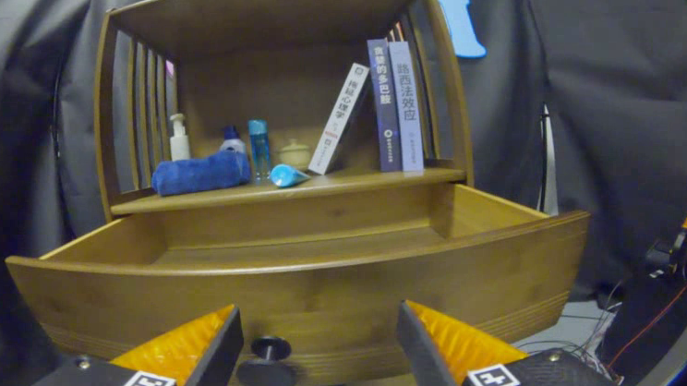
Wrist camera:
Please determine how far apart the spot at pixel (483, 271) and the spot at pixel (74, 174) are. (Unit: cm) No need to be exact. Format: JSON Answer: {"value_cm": 92}
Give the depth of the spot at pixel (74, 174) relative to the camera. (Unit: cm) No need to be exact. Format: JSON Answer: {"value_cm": 58}
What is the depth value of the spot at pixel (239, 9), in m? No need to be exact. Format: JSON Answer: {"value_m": 0.44}
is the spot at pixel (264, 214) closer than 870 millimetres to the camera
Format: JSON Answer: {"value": true}
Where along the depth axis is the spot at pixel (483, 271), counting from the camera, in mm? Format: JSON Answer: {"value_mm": 168}
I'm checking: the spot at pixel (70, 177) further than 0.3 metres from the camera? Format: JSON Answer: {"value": true}
